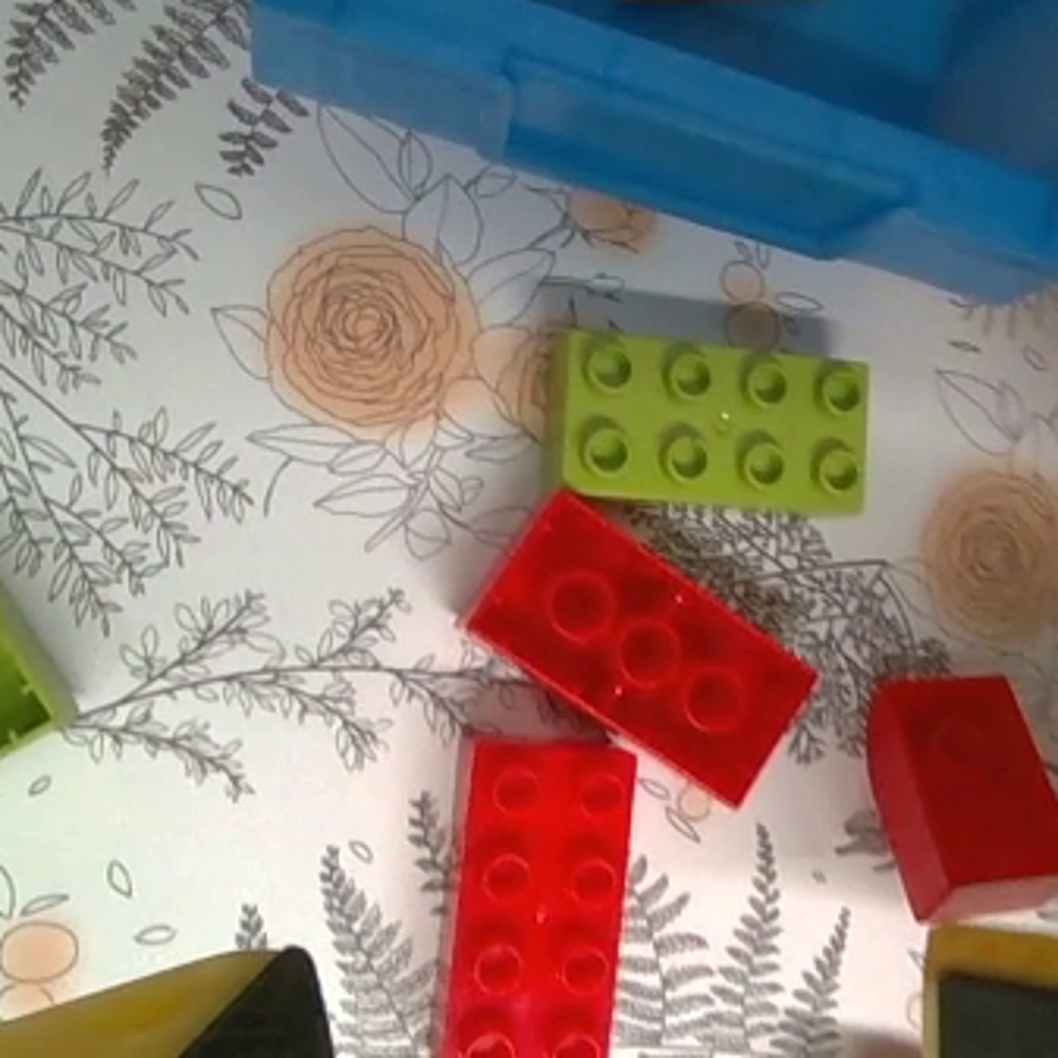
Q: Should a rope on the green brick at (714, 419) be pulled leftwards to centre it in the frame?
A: yes
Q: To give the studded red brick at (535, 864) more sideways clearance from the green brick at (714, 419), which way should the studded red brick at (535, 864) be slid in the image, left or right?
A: left
